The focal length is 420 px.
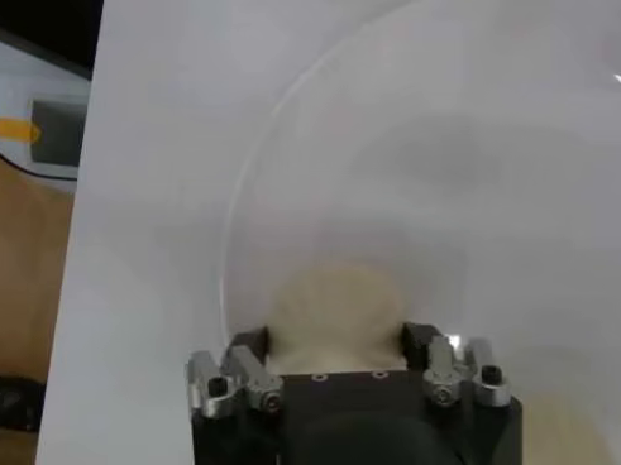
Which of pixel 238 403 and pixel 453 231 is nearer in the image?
pixel 238 403

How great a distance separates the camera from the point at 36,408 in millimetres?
955

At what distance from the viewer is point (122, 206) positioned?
0.836 feet

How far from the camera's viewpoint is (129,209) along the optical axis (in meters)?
0.255

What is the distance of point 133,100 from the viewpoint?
258 millimetres

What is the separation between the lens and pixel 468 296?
0.785 feet

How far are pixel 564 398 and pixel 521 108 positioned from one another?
0.167 metres

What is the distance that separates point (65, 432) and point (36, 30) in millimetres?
645

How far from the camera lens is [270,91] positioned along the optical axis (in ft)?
0.835

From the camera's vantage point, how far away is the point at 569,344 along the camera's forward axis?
0.766 feet

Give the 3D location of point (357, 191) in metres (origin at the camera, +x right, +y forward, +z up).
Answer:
(0.027, 0.243, 0.024)

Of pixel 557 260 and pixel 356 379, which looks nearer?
pixel 356 379

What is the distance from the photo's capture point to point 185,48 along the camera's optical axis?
258mm

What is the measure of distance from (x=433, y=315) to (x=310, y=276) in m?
0.075

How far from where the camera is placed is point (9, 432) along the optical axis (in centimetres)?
100.1

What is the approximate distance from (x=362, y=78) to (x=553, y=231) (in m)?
0.140

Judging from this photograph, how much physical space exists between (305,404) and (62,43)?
767 millimetres

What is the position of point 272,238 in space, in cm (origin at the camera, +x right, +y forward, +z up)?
(-2.2, 24.0, -0.3)

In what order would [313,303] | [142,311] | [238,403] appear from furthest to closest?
[142,311], [313,303], [238,403]

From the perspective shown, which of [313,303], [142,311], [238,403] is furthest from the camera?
[142,311]

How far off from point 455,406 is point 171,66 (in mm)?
242

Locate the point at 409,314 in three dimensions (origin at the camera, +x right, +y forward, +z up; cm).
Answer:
(5.7, 24.1, -4.7)

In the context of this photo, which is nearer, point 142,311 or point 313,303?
point 313,303
